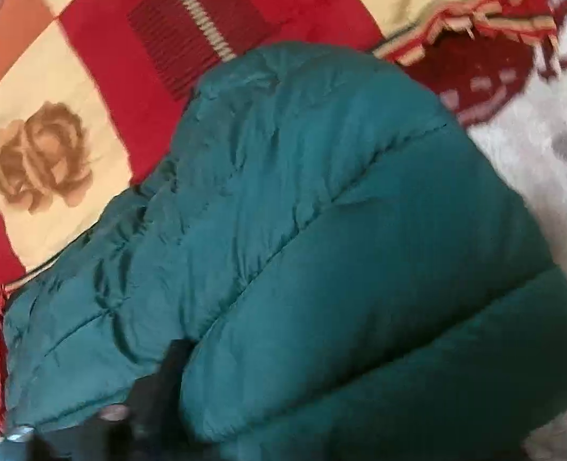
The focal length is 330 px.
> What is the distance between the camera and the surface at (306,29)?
roughly 10.1 inches
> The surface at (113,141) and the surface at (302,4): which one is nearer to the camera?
the surface at (302,4)
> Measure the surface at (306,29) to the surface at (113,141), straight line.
roughly 8.8 inches
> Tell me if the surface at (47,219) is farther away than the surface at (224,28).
yes
